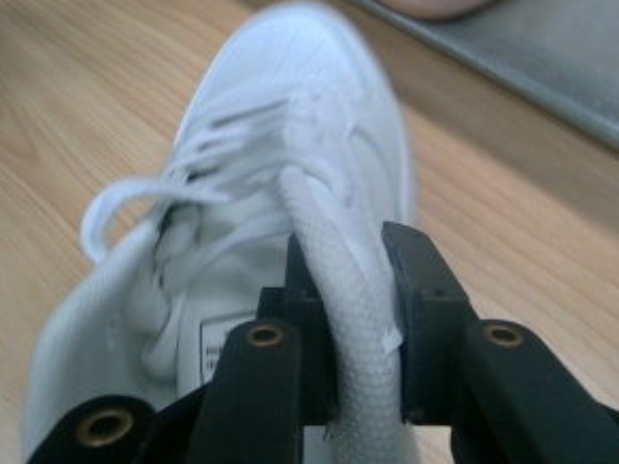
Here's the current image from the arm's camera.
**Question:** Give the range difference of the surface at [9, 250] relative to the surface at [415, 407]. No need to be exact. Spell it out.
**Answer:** One hundred forty-eight millimetres.

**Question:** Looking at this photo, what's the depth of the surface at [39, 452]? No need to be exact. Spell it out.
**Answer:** Fifty-three millimetres.

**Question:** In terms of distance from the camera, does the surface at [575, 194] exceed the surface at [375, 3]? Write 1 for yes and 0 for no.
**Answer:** 0

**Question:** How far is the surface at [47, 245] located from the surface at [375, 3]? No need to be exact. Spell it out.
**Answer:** Two hundred twenty-eight millimetres.

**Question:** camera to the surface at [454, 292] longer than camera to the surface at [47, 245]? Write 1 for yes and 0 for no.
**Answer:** 0

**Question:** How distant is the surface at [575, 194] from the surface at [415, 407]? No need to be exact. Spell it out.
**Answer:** One hundred eighty-nine millimetres.

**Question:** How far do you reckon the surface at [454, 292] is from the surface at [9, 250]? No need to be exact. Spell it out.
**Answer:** Two hundred twenty-five millimetres.

